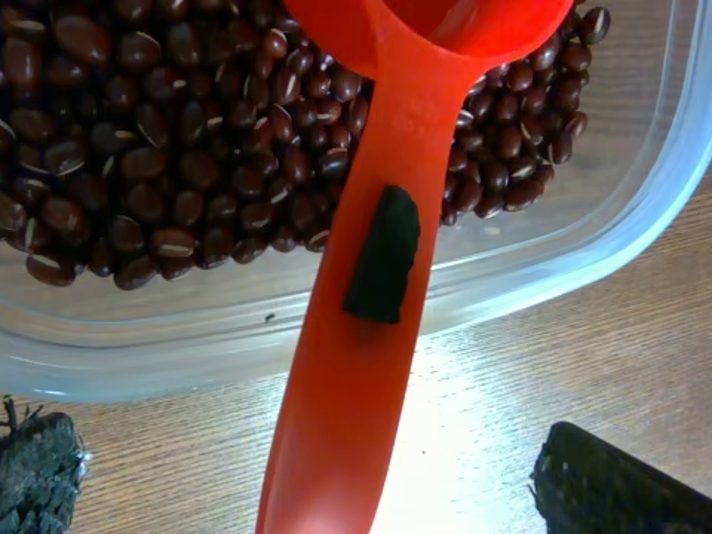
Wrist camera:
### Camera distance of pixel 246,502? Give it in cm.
17.3 centimeters

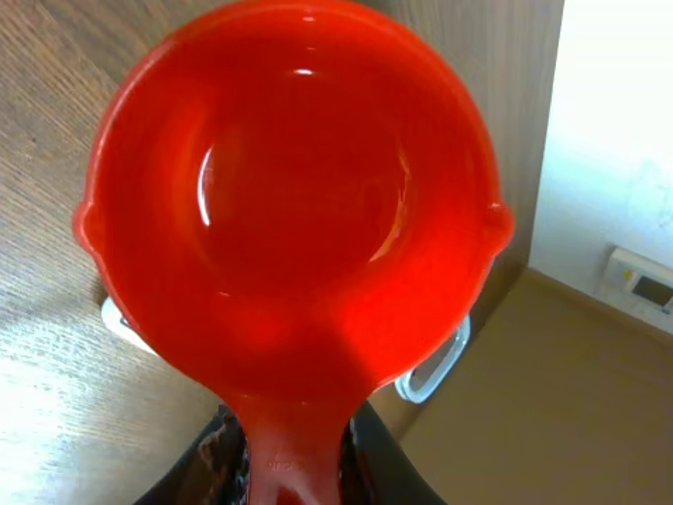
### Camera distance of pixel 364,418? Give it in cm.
8.0 centimeters

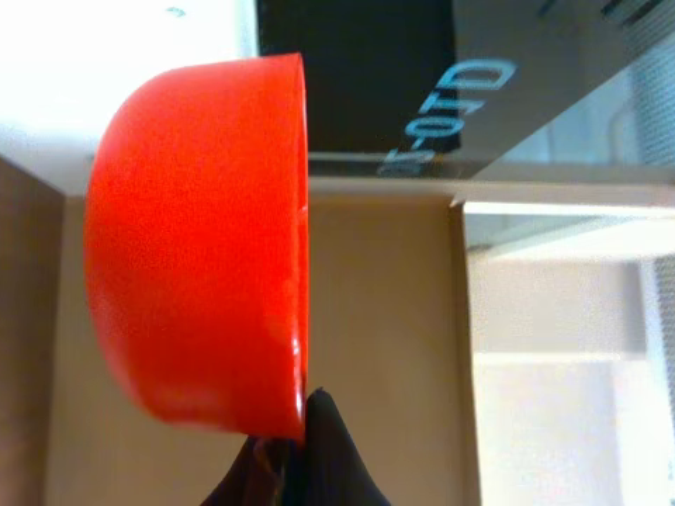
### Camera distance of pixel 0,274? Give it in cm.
64.3 centimeters

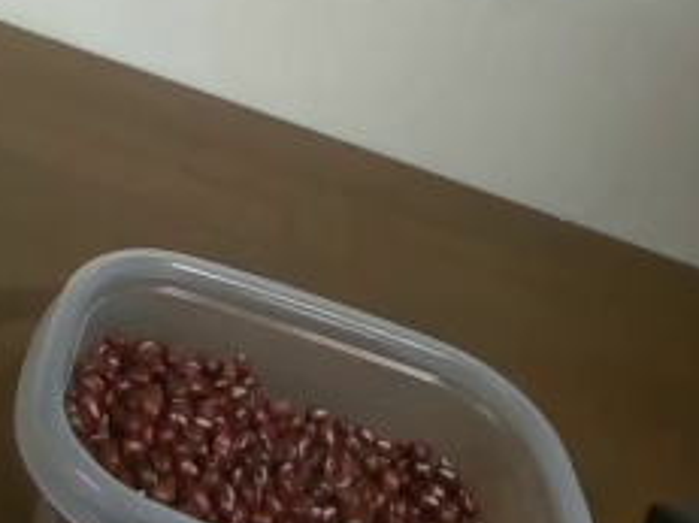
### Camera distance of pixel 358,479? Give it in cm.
31.4 centimeters

